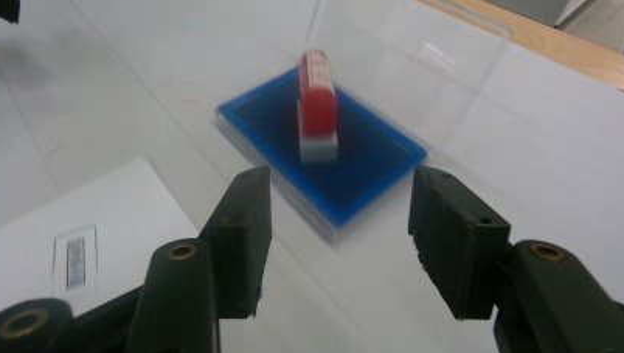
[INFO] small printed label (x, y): x=76, y=263
